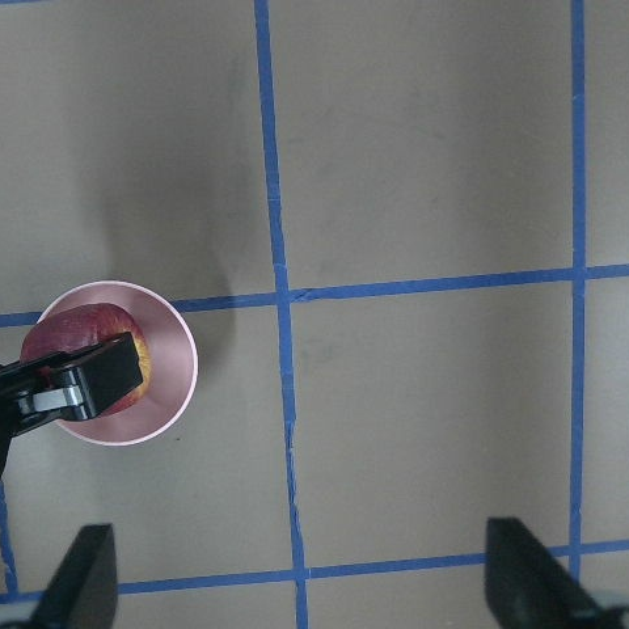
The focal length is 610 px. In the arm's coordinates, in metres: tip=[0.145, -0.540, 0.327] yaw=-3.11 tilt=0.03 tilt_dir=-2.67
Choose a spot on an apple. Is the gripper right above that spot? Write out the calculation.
Apple: at (70, 330)
Spot straight below the gripper: (259, 352)
Error right in the picture ≈ -0.117 m
Error up in the picture ≈ 0.034 m
Picture right, in the arm's axes = (cos(yaw), sin(yaw)) = (cos(-3.11), sin(-3.11)) = (-1.000, -0.032)
Picture up, in the arm's axes = (-sin(yaw), cos(yaw)) = (0.032, -1.000)
Move = error right × picture right + error up × picture up = -0.117 × (-1.000, -0.032) + 0.034 × (0.032, -1.000) = (0.118, -0.030) m
New position = tip + move = (0.145, -0.540) + (0.118, -0.030) = (0.263, -0.570) m
Length of the move = √(0.118² + (-0.030)²) = 0.122 m
Lined up (within 0.02 m)? 0.122 ≥ 0.02, so no
